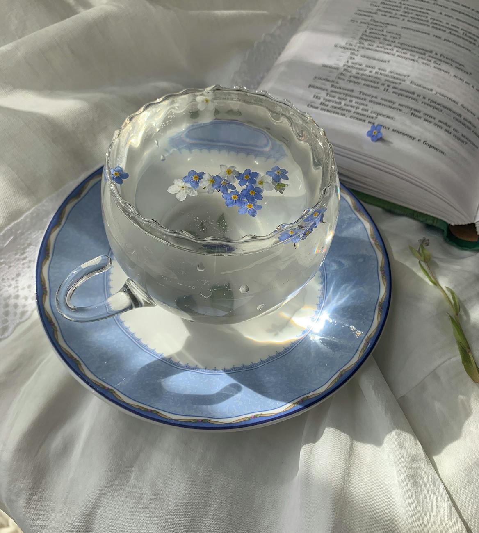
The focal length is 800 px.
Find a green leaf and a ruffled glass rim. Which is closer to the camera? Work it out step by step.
Green leaf: at (464, 351), depth ≈ 34.0 cm
Ruffled glass rim: at (214, 239), depth ≈ 29.0 cm
Compare the depths: 29.0 < 34.0
Answer: ruffled glass rim
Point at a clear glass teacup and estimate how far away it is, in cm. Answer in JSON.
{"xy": [212, 207], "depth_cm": 34.8}
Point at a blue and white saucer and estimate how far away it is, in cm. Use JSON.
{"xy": [207, 353], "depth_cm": 33.7}
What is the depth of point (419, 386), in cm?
34.1
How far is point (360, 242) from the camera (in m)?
0.37
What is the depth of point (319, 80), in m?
0.45
